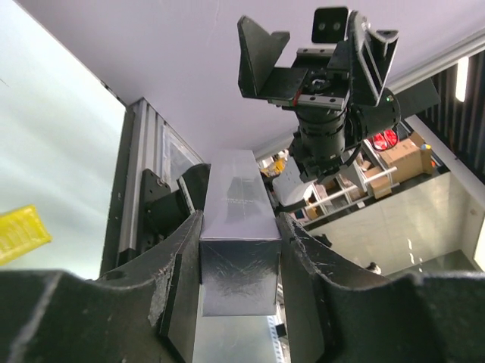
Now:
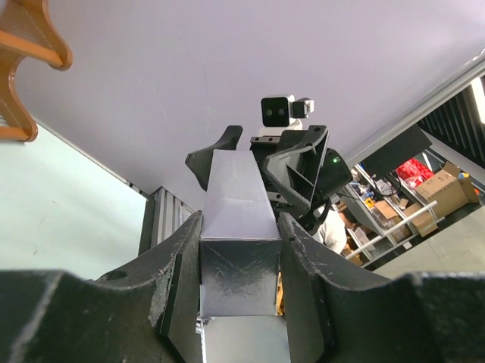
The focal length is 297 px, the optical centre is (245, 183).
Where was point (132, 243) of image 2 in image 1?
[108, 159]
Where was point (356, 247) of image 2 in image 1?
[314, 201]
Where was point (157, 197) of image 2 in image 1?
[137, 110]
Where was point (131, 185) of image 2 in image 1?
[107, 87]
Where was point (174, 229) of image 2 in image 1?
[156, 151]
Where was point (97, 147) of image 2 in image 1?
[63, 29]
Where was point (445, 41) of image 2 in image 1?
out of view
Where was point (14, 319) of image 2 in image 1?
on the gripper
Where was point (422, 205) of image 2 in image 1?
[382, 169]
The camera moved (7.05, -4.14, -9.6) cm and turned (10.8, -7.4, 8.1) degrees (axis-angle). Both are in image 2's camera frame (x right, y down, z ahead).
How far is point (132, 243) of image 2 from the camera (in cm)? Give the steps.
Same point in image 1: (108, 159)
Lens distortion: small
Corrected for the turn = (108, 159) rotated by (-10.8, 7.4, -8.1) degrees = (153, 231)
Shift in x = 153 - 132 = 21 px
Pixels from centre = 153 - 245 = -92 px
Depth = (focal length * move right - pixels from centre * move ahead) / shift = (297 * 7.05 - (-92) * (-9.6)) / 21 = (2093.85 - 883.2) / 21 = 1210.65 / 21 = 57.7 cm
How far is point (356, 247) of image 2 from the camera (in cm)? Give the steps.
Same point in image 1: (314, 201)
Lens distortion: small
Corrected for the turn = (314, 201) rotated by (-10.8, 7.4, -8.1) degrees = (365, 247)
Shift in x = 365 - 356 = 9 px, too small to triangulate
Depth ≈ 413.2 cm
